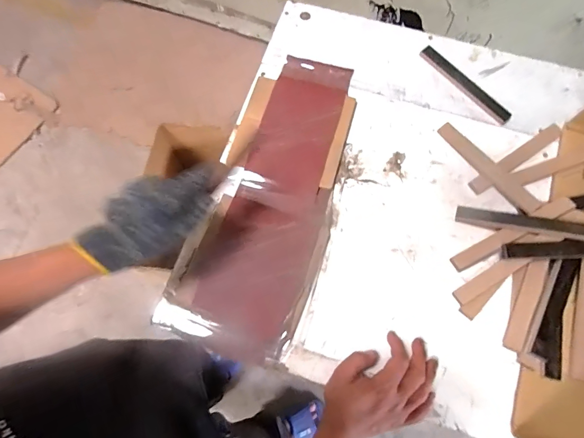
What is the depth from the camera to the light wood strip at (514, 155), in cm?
53.2
